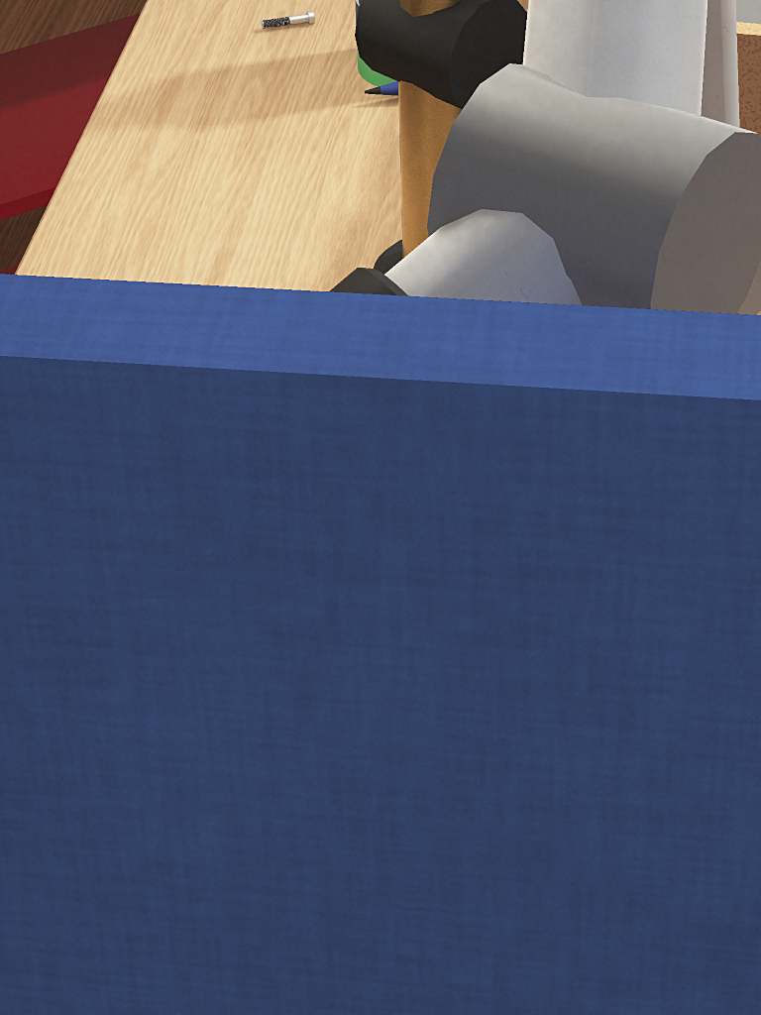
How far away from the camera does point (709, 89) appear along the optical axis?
101.7 cm

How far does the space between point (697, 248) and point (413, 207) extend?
0.37 metres

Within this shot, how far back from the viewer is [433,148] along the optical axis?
113.7 cm

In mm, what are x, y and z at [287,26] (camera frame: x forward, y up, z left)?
(1469, 274, 53)

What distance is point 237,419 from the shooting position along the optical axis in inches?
13.55

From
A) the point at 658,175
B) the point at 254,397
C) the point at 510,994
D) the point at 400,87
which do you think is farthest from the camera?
the point at 400,87

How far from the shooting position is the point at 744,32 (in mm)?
1187

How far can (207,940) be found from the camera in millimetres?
407

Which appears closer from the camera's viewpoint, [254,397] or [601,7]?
[254,397]

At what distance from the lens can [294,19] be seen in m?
1.47

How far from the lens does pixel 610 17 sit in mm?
832

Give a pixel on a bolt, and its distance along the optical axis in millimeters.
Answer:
(289, 20), 1464 millimeters

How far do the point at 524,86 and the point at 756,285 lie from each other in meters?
0.28

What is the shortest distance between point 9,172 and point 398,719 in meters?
1.94

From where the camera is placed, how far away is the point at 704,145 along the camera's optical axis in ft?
2.60

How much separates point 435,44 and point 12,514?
76.5cm

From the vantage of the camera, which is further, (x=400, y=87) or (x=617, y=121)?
(x=400, y=87)

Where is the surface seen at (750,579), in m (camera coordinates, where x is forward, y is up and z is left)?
(0.348, -0.010, -0.050)
